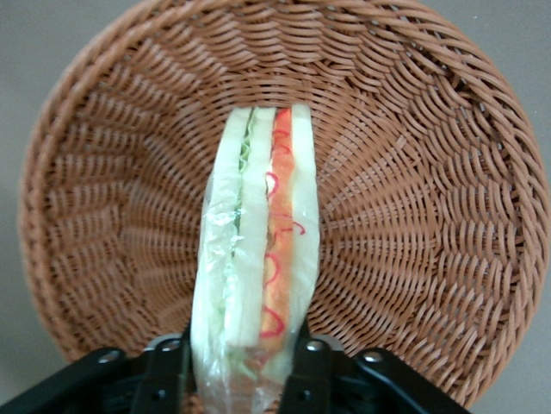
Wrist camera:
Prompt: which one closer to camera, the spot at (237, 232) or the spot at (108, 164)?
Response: the spot at (237, 232)

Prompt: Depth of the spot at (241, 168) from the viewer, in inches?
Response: 6.3 inches

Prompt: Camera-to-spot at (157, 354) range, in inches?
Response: 4.4 inches

